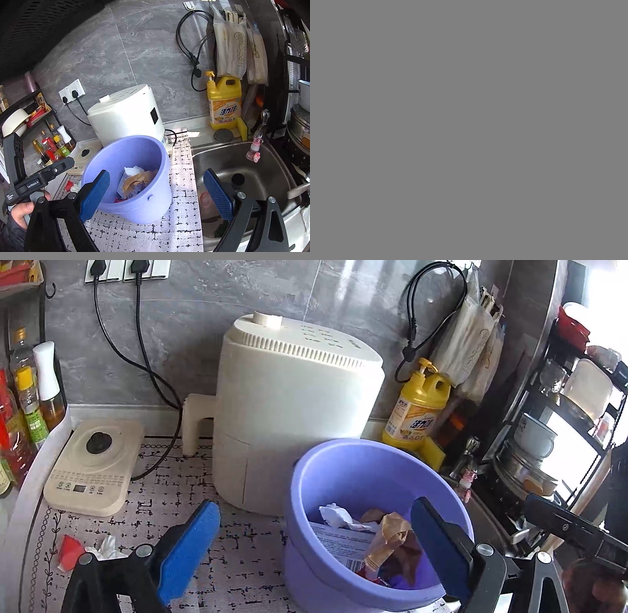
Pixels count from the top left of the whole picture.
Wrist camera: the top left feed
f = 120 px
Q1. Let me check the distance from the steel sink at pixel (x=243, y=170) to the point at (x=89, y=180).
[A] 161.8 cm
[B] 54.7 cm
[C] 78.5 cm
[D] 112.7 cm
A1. B

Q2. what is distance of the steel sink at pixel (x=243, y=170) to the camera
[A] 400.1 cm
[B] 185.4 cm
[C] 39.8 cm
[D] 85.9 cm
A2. C

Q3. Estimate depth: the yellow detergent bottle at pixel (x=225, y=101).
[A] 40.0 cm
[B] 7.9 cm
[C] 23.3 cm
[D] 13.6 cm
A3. A

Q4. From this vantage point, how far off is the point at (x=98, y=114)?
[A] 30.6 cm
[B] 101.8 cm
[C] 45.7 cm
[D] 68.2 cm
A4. A

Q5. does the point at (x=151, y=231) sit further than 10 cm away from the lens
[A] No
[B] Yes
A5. B

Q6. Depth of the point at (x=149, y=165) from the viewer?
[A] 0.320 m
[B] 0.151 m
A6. A

